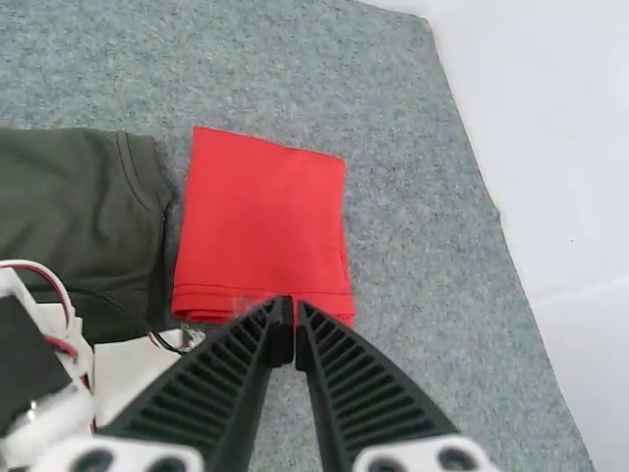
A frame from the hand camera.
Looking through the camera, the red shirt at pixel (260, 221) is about 35.6cm away.
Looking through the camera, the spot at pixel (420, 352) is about 41.6cm away.
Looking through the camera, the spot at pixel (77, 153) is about 31.3cm away.
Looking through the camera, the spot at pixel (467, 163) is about 55.3cm away.
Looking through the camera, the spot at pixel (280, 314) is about 12.6cm away.
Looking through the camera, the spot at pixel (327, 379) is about 9.8cm away.
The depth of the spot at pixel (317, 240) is 37.6cm.
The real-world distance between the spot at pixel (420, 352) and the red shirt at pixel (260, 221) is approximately 19.5cm.
